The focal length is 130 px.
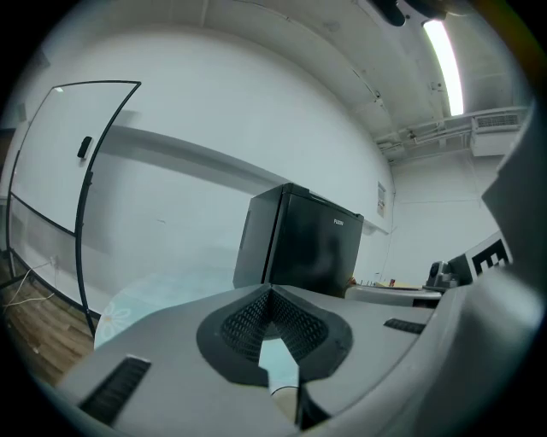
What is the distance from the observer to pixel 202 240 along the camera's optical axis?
0.782 m

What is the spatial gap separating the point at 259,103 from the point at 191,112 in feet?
1.634

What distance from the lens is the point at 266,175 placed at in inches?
35.48

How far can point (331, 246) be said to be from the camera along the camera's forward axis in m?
0.397

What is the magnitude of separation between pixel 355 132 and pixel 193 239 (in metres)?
2.259

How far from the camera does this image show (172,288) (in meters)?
0.422

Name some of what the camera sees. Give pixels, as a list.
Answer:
- black-framed board (51, 163)
- plain white wall (223, 95)
- ceiling strip light (444, 55)

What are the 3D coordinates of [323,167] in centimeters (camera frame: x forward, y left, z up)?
(108.7, -45.0, 46.3)

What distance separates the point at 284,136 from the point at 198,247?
101.7 centimetres

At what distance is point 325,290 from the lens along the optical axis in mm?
398

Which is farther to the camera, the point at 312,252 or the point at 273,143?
the point at 273,143

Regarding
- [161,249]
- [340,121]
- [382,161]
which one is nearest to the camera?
[161,249]

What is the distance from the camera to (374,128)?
5.169 ft

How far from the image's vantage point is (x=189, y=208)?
29.36 inches

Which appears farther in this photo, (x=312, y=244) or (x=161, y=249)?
(x=161, y=249)

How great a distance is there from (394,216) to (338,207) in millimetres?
2722

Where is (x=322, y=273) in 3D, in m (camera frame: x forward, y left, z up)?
(0.387, -0.158, -0.180)

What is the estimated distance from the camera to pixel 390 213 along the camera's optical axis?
2022 millimetres
